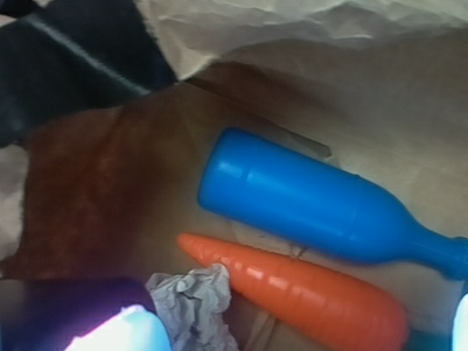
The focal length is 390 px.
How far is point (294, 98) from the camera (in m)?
0.170
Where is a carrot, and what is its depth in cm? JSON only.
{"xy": [308, 299], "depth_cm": 14.6}
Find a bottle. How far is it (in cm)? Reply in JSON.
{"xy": [319, 203], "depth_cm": 14.0}
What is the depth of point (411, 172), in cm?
16.6
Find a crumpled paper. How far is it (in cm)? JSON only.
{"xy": [202, 322], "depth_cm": 13.2}
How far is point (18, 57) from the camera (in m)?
0.065
